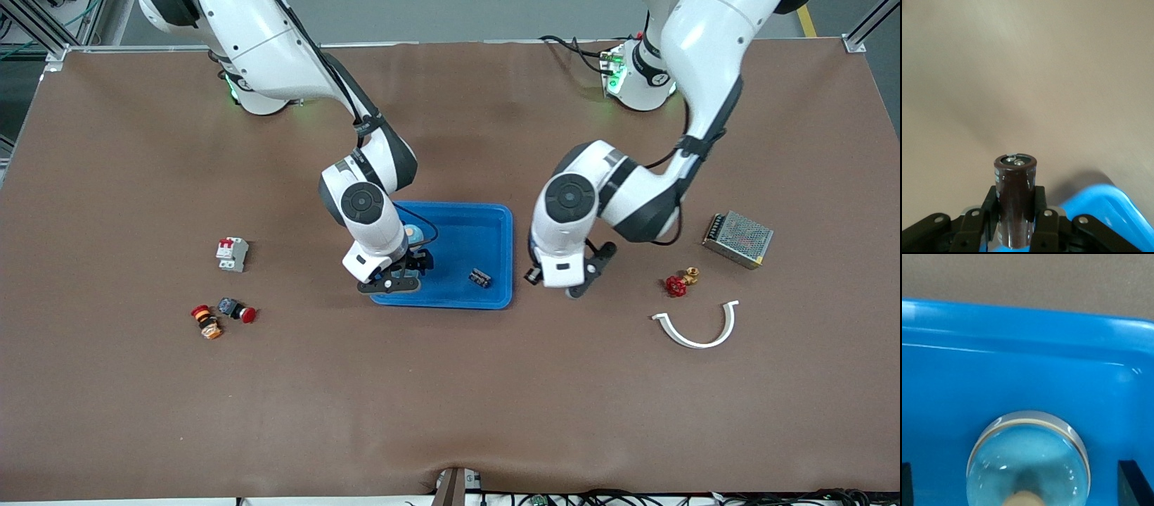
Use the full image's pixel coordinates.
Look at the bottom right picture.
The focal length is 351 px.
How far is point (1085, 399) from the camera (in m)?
0.181
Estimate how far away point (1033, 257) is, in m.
0.179
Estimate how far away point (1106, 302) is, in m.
0.179
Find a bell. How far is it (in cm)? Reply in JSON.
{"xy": [1028, 480], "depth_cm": 15.3}
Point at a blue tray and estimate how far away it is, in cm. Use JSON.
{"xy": [1017, 315], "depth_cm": 15.0}
